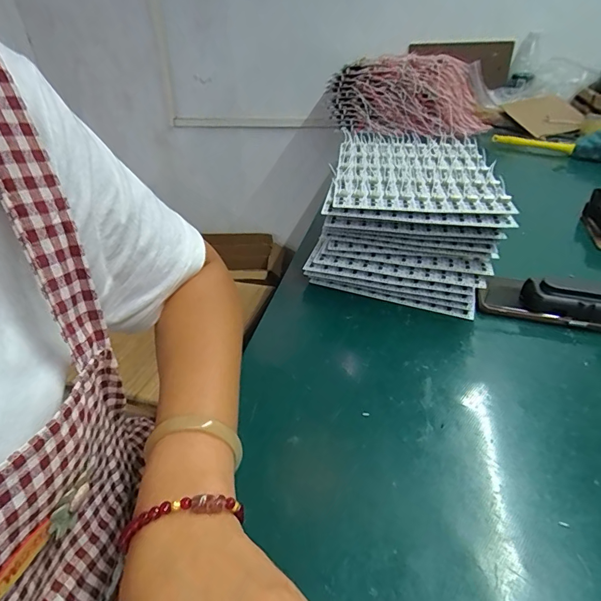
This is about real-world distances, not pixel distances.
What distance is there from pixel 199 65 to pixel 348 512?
61.08 inches

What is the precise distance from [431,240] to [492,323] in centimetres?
11.6

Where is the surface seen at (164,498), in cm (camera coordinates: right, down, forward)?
(-7.2, 10.5, 21.6)

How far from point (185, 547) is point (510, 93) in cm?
138.3

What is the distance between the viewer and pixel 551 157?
37.48 inches

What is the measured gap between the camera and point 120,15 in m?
1.251

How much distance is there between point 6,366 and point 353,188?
0.400m

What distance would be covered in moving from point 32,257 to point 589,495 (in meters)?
0.386

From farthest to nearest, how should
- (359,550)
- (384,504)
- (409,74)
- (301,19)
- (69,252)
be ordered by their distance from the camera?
(301,19) → (409,74) → (384,504) → (359,550) → (69,252)

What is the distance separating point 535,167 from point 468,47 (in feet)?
1.198

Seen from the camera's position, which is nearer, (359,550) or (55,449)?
(55,449)

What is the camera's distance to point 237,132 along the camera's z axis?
1509 mm

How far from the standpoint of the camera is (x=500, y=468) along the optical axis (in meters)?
0.310

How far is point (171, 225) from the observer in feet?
1.059

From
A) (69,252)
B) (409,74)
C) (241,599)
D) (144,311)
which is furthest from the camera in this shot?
(409,74)

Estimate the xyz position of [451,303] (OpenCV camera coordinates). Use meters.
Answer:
(0.173, 0.004, 0.467)

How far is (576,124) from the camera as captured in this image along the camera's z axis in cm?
107.6

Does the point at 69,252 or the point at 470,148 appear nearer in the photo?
the point at 69,252

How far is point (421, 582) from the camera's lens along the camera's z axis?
249mm

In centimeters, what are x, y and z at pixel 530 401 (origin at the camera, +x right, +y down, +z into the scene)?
(20.4, 8.9, 36.1)

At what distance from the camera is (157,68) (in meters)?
1.387

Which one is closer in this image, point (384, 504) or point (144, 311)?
point (384, 504)

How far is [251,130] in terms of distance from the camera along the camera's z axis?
4.916 feet
